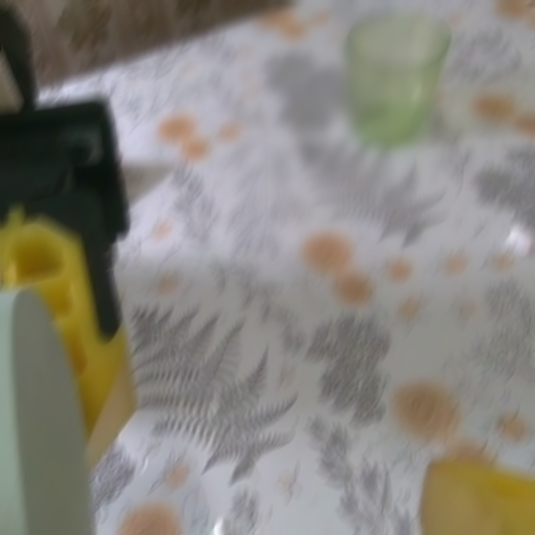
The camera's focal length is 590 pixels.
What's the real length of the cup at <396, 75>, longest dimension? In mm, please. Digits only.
111
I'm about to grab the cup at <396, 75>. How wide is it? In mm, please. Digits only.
75
